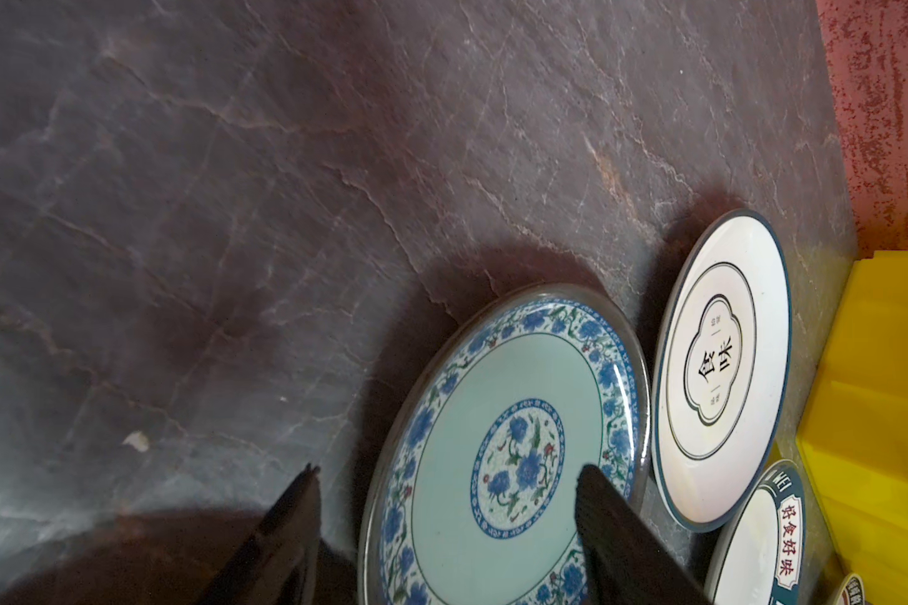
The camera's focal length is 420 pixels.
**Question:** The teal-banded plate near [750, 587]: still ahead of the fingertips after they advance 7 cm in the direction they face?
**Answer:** Yep.

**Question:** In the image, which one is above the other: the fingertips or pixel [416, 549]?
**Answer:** The fingertips.

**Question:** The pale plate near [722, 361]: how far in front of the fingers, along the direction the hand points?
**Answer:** Approx. 15.5 cm.

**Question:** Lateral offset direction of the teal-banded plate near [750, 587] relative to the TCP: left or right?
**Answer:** Right.

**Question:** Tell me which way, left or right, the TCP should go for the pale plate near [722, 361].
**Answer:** Right.

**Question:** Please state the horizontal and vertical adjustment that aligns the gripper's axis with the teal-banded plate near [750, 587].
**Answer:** 24.0 cm to the right, 28.7 cm down.

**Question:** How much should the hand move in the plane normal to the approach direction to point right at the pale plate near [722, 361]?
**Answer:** 18.1 cm to the right, 9.9 cm down.

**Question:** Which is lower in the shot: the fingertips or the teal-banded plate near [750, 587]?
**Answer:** The teal-banded plate near [750, 587].

